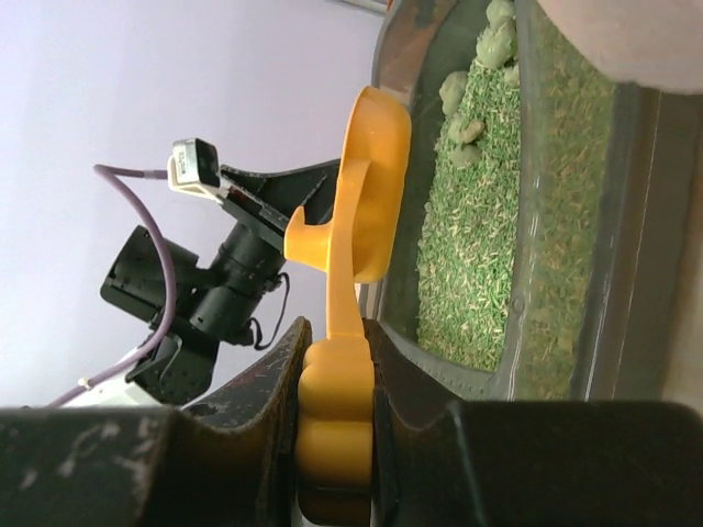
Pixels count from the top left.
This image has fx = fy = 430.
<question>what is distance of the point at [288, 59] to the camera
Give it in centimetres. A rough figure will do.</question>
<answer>~80 cm</answer>
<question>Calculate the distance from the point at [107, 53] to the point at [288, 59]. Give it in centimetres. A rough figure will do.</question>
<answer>~31 cm</answer>
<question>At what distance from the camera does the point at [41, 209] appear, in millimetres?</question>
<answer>~714 mm</answer>
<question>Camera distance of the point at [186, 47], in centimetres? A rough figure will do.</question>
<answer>~76 cm</answer>
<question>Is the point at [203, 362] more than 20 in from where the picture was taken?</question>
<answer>no</answer>
